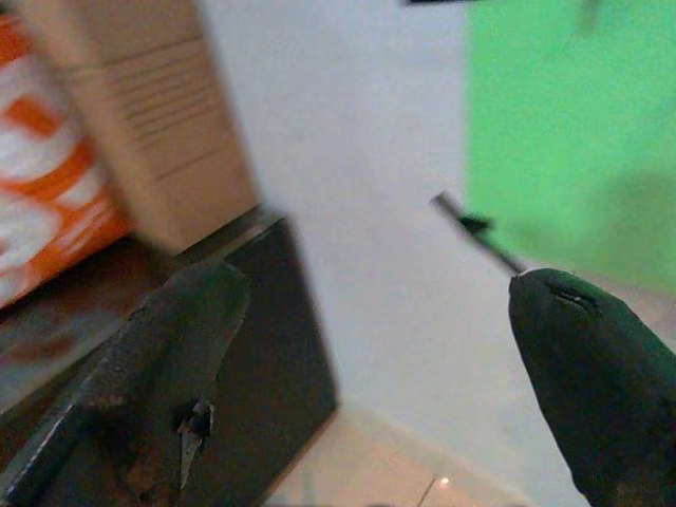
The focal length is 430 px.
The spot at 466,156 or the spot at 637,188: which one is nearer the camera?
The spot at 637,188.
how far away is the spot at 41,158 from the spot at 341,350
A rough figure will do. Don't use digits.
Fifty-seven centimetres.
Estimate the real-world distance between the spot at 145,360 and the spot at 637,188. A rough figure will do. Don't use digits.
Forty-one centimetres.
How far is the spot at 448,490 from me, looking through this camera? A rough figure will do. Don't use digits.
Eighty centimetres.
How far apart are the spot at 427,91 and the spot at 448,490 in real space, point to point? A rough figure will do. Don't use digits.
Seventy-two centimetres.
